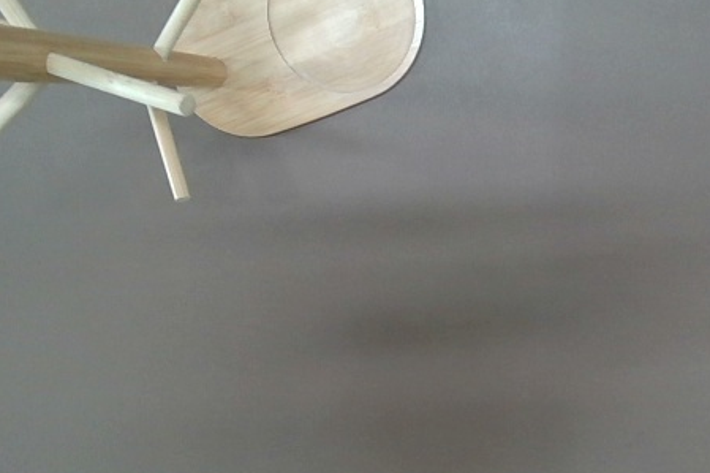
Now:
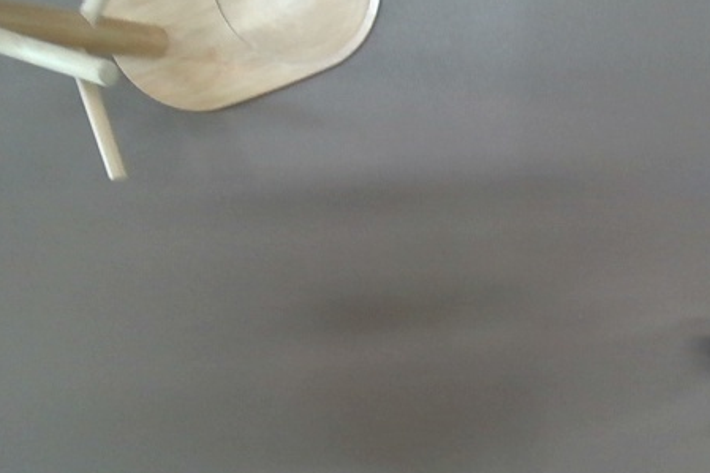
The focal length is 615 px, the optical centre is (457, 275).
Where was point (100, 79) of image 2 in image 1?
[179, 110]
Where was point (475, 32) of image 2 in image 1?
[512, 63]
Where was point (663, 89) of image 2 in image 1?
[694, 117]
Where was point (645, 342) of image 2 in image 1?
[677, 364]
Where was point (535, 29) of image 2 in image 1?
[570, 60]
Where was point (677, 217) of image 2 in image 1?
[708, 242]
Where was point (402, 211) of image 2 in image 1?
[440, 232]
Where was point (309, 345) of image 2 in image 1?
[348, 360]
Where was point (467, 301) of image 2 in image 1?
[501, 320]
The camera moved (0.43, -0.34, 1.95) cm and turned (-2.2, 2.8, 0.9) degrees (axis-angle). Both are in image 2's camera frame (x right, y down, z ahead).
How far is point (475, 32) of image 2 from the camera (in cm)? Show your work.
In image 1: (512, 63)
Lens distortion: small
With the camera's turn undone = (512, 63) rotated by (2.2, -2.8, -0.9) degrees = (479, 36)
Shift in x = 479 - 475 = 4 px, too small to triangulate
Depth: about 49.2 cm
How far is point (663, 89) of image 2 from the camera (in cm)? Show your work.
In image 1: (694, 117)
Lens distortion: small
With the camera's turn undone = (694, 117) rotated by (2.2, -2.8, -0.9) degrees = (660, 91)
Shift in x = 660 - 663 = -3 px, too small to triangulate
Depth: about 51.6 cm
